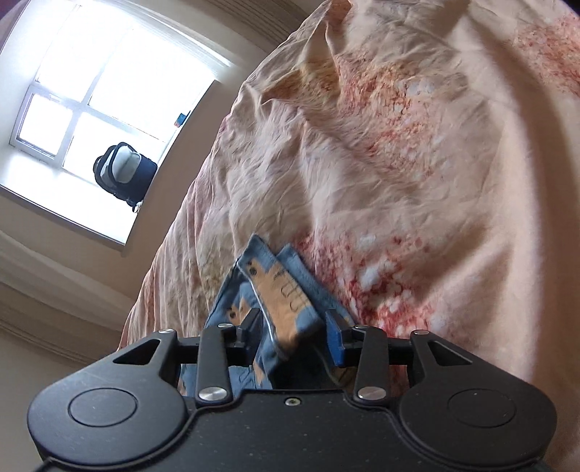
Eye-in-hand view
Calculate the distance from the point at column 393, row 171 to the point at column 103, row 350.
[a] 102.4 in [b] 219.7 in
[a]

What distance is the point at column 437, row 184 from the camera at?
[a] 5.4 in [b] 3.4 in
[a]

Find the depth of the point at column 103, row 350.
[a] 72.1 in [b] 33.0 in
[a]

What is the range offset of the point at column 282, row 206 behind the point at column 393, row 171?
[a] 3.1 in [b] 5.8 in
[a]

From where this photo was taken, how far away is the point at column 239, row 214?
[a] 23.8 in [b] 11.5 in [c] 49.2 in [d] 5.6 in
[b]

